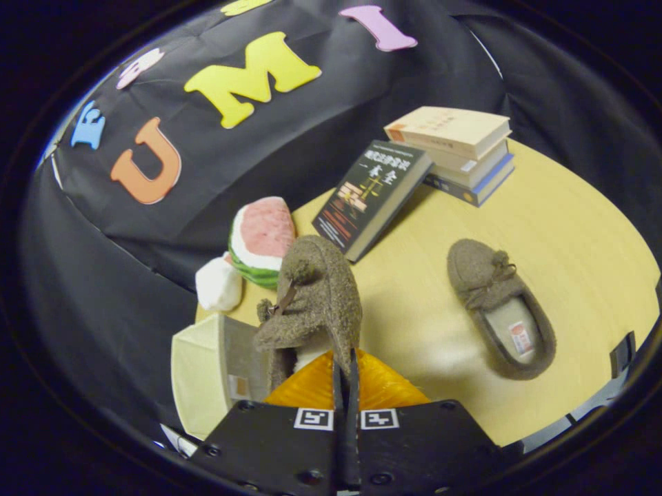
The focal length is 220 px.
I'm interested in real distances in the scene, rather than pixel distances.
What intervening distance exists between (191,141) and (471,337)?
2.931ft

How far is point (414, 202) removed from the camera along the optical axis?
460mm

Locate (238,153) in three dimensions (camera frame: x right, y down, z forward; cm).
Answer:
(-29.9, -33.9, 59.3)

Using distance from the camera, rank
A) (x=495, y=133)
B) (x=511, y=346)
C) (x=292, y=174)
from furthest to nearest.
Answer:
(x=292, y=174)
(x=495, y=133)
(x=511, y=346)

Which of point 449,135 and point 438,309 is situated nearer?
point 438,309

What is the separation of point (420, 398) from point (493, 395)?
220 mm

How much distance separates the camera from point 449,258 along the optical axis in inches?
11.39

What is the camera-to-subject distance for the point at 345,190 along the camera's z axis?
1.556 feet

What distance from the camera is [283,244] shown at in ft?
1.522

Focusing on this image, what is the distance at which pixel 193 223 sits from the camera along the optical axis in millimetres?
728

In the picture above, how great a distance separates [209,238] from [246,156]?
396 millimetres

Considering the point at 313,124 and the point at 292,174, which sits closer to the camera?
the point at 313,124

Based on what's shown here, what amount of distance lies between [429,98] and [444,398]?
35.19 inches

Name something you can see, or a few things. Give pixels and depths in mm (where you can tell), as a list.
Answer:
- storage box (203, 373)
- tabletop (568, 227)
- dark book (371, 196): 407 mm
- watermelon-slice toy (262, 240): 454 mm

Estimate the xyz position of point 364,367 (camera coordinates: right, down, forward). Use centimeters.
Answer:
(1.7, 7.8, 10.8)

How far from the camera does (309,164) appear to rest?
65.8 centimetres

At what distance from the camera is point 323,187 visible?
2.368ft

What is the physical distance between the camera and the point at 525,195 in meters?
0.299
